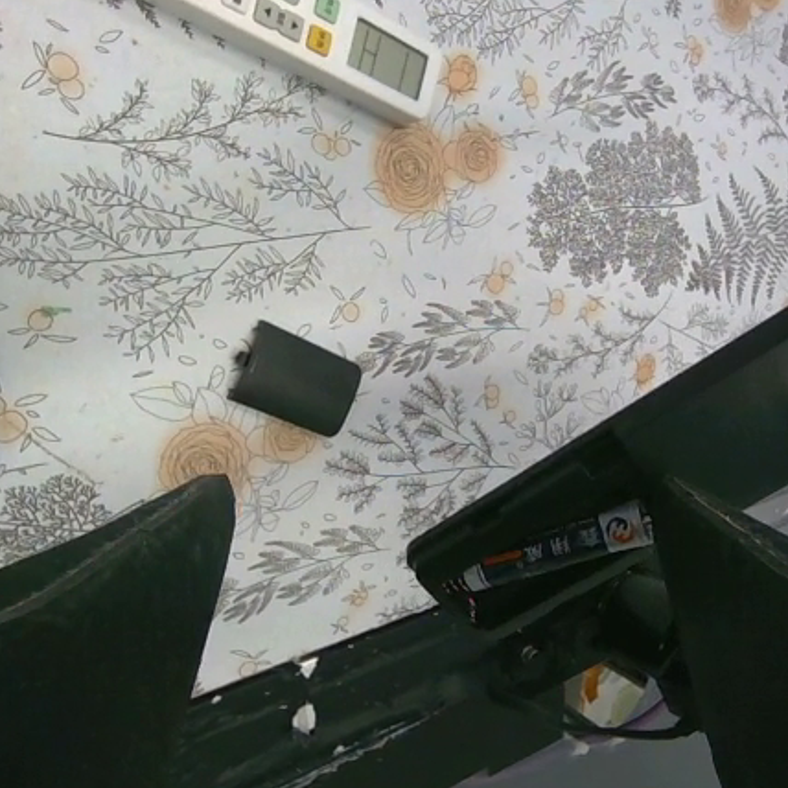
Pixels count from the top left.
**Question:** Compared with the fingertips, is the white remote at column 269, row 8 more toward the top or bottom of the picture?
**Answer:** top

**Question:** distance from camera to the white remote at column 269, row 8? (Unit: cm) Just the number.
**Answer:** 28.1

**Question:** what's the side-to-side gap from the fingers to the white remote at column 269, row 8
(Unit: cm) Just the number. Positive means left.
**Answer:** +7.1

